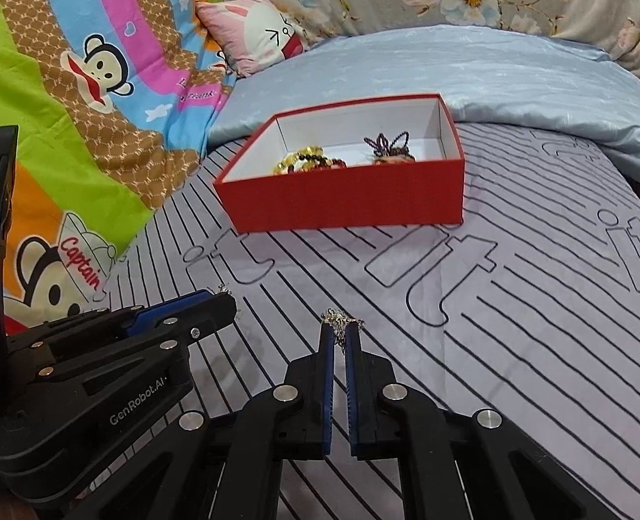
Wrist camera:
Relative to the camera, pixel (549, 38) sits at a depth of 24.7 in.
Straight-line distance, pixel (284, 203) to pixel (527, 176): 10.2 in.
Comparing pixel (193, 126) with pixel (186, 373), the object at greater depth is pixel (193, 126).
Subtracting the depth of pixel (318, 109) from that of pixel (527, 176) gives -4.3 in.
